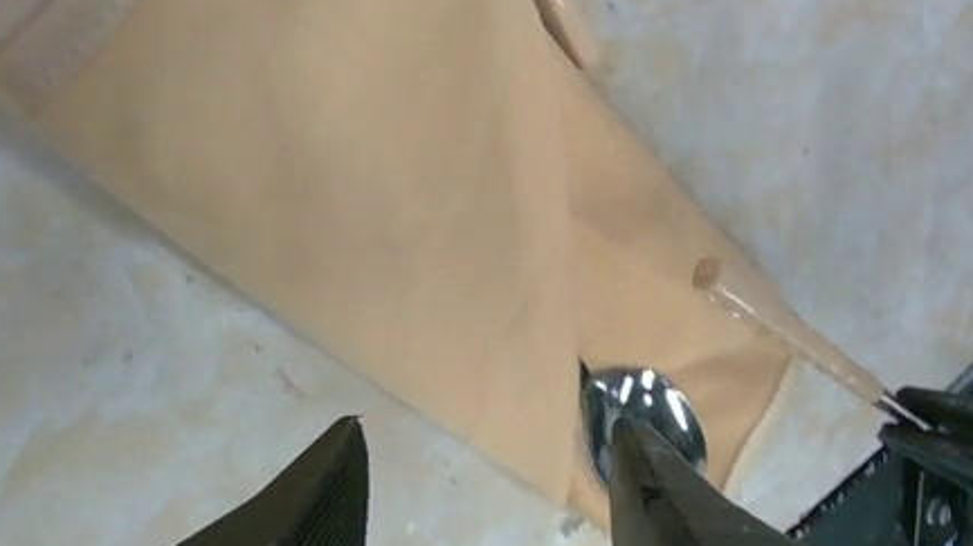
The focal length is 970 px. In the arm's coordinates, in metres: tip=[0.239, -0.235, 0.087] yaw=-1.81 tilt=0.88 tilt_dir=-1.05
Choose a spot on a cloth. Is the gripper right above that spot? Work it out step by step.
Cloth: at (259, 37)
Spot straight below the gripper: (260, 334)
Offset right in the image ≈ -0.015 m
Offset up in the image ≈ 0.060 m
Image right, in the arm's axes = (cos(yaw), sin(yaw)) = (cos(-1.81), sin(-1.81)) = (-0.237, -0.972)
Image up, in the arm's axes = (-sin(yaw), cos(yaw)) = (0.972, -0.237)
Move = offset right · image right + offset up · image up = -0.015 · (-0.237, -0.972) + 0.060 · (0.972, -0.237) = (0.062, 0.000) m
New position = tip + move = (0.239, -0.235) + (0.062, 0.000) = (0.301, -0.235) m
Distance to move = √(0.062² + 0.000²) = 0.062 m
Lined up (within 0.02 m)? 0.062 ≥ 0.02, so no
